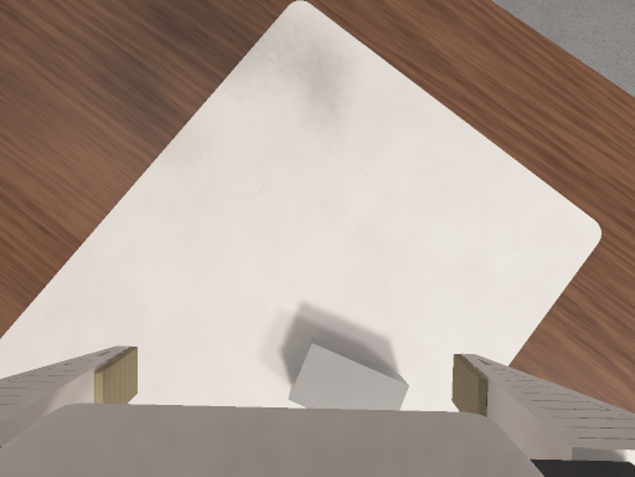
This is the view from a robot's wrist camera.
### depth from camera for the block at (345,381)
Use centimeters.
23.7

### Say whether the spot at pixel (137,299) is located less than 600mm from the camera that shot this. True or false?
true

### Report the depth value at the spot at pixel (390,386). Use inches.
9.3

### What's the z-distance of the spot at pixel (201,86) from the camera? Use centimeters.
28.3

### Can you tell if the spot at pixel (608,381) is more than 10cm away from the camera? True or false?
true

